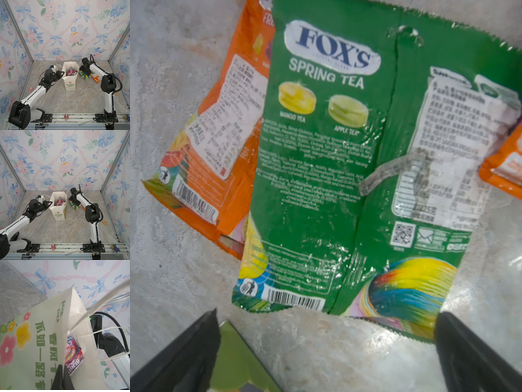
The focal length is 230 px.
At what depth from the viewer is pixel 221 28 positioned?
155 millimetres

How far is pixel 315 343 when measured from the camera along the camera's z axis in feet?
0.604

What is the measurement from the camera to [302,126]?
10.3cm

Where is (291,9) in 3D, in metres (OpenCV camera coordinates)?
(-0.015, -0.077, 0.100)

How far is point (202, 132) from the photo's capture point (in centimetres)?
14.1

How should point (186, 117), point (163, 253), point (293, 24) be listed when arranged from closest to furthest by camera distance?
point (293, 24) < point (186, 117) < point (163, 253)

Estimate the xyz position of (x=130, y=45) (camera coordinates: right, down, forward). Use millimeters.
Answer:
(-146, -105, 171)

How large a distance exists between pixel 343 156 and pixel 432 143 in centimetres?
4.3

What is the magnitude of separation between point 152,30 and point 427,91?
0.194 m

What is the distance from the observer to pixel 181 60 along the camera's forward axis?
6.49 inches

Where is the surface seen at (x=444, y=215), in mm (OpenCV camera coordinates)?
(61, 9, 118)

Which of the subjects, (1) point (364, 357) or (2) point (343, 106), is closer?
(2) point (343, 106)

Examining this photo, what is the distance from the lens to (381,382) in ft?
0.585

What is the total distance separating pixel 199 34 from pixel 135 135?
9.3 cm

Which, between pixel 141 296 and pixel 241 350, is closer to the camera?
pixel 241 350

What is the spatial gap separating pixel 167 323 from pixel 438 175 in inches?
10.14

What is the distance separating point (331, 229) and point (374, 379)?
13.9 centimetres

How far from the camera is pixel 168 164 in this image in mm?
149

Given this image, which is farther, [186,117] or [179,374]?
[186,117]

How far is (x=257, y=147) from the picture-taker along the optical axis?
126mm

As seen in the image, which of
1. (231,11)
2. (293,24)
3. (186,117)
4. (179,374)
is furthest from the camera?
(186,117)

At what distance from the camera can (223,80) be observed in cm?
14.5

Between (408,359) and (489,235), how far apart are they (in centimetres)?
10.3
